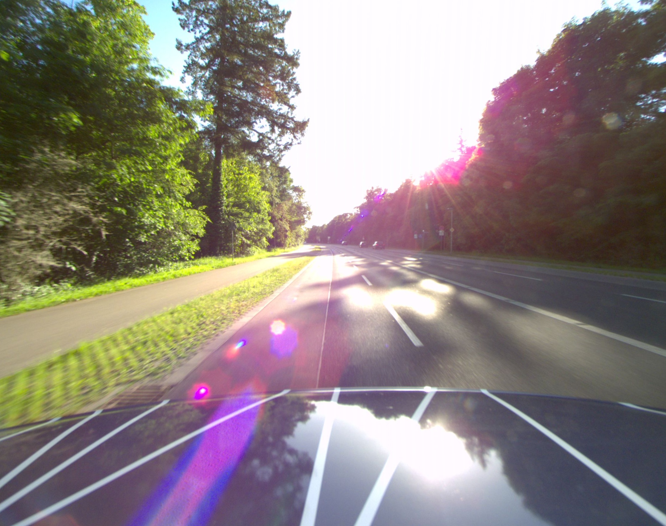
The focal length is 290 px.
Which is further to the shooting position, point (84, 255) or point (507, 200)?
point (507, 200)

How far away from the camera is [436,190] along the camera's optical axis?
46401mm

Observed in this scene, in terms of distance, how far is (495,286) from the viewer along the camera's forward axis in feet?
31.7

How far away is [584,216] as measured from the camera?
60.4 ft

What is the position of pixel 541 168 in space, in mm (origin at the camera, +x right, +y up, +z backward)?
(14872, 6776, -19676)

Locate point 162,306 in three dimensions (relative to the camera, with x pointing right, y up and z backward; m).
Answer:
(-4.56, -1.15, -7.82)

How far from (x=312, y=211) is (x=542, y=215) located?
53.0 meters

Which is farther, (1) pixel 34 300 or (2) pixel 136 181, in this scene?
(2) pixel 136 181

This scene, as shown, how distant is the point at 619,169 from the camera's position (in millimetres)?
15705

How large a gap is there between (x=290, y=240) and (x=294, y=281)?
4633 centimetres

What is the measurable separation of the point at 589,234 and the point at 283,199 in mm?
50265

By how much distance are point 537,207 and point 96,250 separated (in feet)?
87.8

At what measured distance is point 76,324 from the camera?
20.3 feet

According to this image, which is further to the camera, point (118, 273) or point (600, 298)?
point (118, 273)

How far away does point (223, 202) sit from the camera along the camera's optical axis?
924 inches

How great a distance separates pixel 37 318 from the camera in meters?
6.69

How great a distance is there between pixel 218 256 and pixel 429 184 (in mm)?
38402

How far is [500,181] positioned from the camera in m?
23.2

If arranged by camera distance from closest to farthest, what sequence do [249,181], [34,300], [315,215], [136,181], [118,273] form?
[34,300] < [136,181] < [118,273] < [249,181] < [315,215]

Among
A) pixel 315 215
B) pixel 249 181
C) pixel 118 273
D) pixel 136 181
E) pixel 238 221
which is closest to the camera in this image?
pixel 136 181

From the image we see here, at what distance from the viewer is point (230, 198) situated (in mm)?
25445

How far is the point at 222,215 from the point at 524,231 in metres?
23.8

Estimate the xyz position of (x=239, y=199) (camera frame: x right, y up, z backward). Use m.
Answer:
(-9.85, 6.72, -29.89)
